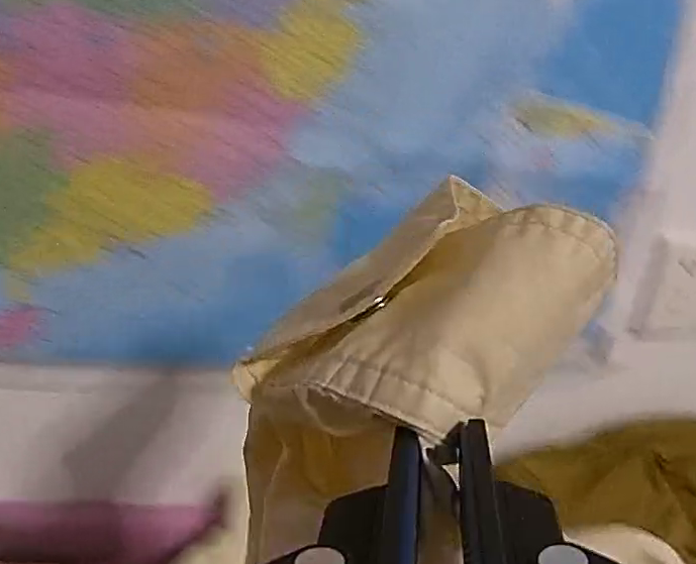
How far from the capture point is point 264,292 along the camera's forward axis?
36.6 centimetres

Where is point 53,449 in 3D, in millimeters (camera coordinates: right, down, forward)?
(-194, 106, 360)

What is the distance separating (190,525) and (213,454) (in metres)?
0.056

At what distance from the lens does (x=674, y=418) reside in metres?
0.550

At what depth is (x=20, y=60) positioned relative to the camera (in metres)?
0.270

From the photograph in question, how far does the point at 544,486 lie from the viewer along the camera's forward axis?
0.434 m

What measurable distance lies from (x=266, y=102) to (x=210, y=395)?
0.598 ft

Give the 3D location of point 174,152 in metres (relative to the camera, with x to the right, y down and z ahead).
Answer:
(-0.093, -0.068, 0.316)

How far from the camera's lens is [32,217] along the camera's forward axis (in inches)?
11.95

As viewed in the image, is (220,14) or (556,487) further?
(556,487)

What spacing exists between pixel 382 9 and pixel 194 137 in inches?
4.83

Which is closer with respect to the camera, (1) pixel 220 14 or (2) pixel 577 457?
(1) pixel 220 14

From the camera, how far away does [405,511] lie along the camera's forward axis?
9.1cm

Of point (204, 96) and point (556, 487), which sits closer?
point (204, 96)

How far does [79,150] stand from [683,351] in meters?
0.517

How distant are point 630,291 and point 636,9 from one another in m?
0.222

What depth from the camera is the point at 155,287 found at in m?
0.343

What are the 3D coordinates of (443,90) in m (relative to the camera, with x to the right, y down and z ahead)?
(0.054, -0.112, 0.348)

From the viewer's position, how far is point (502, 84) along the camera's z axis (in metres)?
0.357

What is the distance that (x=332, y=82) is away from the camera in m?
0.327

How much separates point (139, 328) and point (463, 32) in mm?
254
